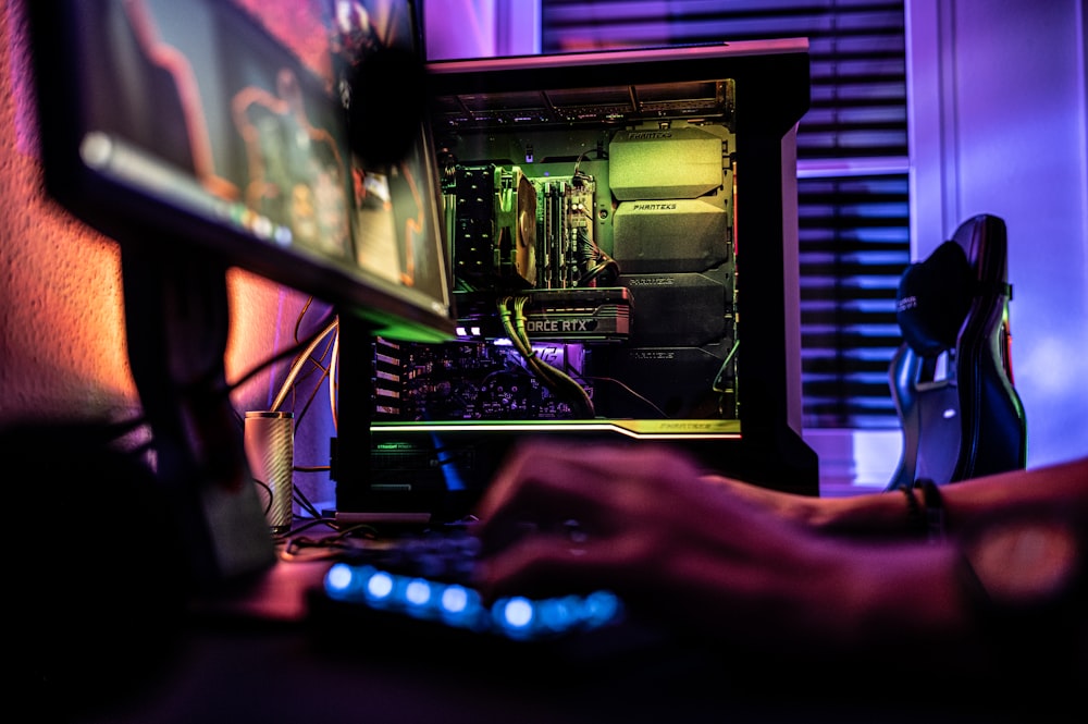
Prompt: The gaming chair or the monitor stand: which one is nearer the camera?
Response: Measured from the camera, the closer of the gaming chair and the monitor stand is the monitor stand.

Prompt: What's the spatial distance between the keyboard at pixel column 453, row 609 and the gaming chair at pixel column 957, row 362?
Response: The Euclidean distance from the keyboard at pixel column 453, row 609 to the gaming chair at pixel column 957, row 362 measures 180.9 centimetres.

